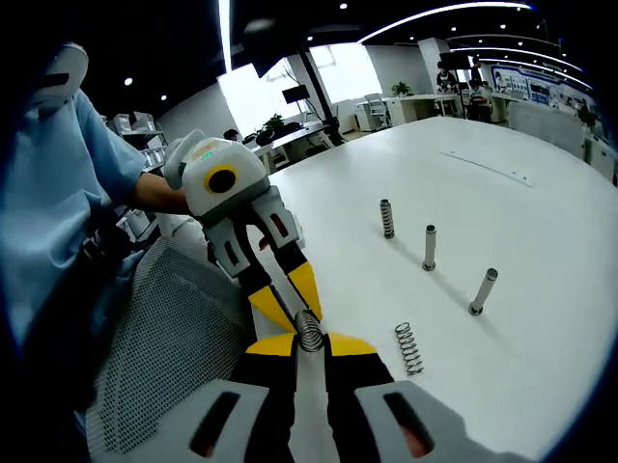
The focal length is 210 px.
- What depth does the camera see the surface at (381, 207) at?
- 25.8 cm.
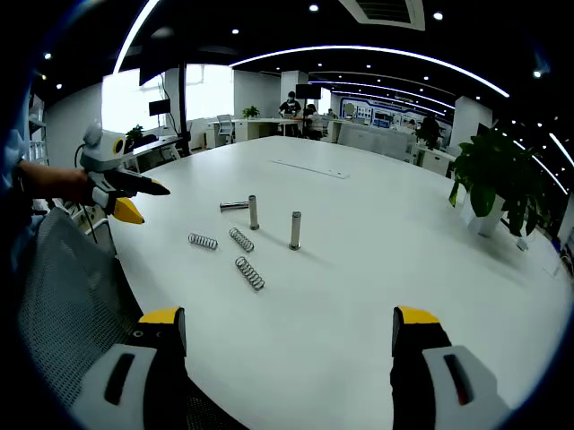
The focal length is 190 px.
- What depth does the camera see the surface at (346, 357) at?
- 14.2 cm.
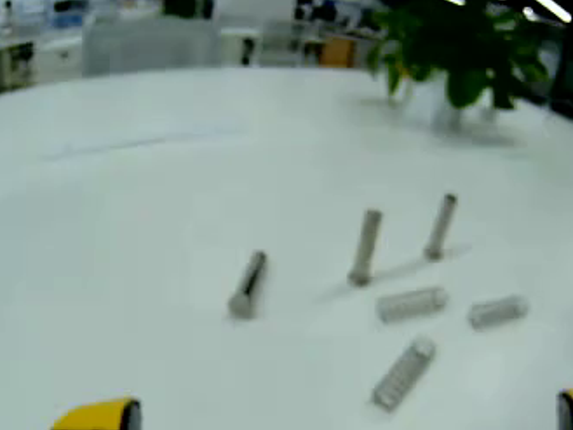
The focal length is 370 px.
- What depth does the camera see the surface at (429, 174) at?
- 46.5 cm.
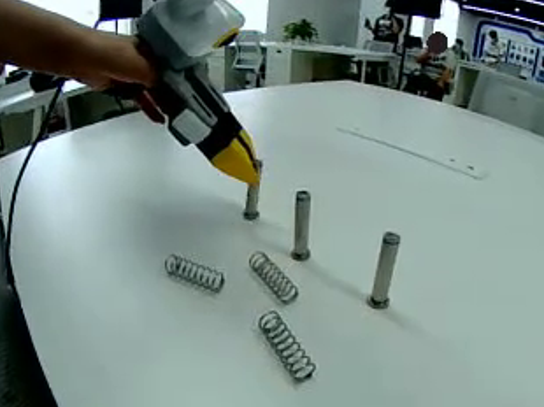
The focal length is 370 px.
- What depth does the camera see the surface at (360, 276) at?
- 28.8 cm.
